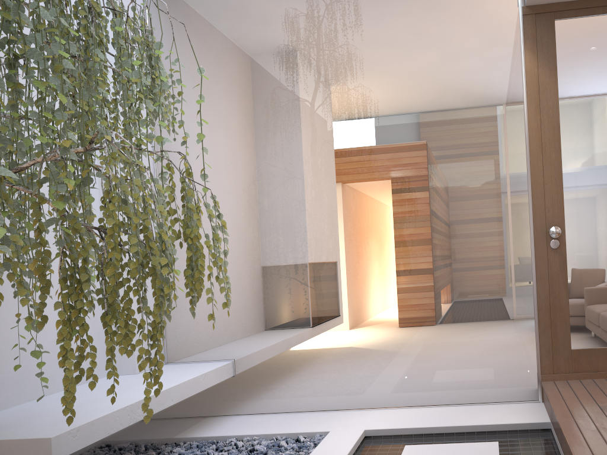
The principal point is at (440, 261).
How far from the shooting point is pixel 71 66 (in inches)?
48.9

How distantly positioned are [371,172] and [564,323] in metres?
1.64

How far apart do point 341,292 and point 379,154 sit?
0.97m

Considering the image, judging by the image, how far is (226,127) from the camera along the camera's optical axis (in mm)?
3444

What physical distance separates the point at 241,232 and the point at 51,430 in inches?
64.5

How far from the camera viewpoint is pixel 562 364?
327 cm

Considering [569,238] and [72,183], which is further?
[569,238]

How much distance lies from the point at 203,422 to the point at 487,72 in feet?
9.80

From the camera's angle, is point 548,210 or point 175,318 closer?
point 548,210

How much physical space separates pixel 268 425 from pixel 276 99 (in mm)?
2175

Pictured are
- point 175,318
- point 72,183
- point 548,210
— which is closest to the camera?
point 72,183

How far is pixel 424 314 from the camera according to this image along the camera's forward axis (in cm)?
334

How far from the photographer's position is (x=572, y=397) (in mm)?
2881

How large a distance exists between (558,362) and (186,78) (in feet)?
10.6

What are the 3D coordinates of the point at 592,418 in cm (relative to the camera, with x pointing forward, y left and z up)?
(250, -76, -79)

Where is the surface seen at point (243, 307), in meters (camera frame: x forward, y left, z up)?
(3.45, 1.38, -0.32)

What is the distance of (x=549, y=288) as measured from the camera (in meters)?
3.27

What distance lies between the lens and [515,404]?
3.26m

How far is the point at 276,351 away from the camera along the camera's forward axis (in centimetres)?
343

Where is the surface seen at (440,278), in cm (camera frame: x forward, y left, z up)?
(333, 2, -11)

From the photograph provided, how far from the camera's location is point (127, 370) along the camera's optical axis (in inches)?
127

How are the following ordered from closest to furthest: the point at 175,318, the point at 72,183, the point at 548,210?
the point at 72,183, the point at 548,210, the point at 175,318
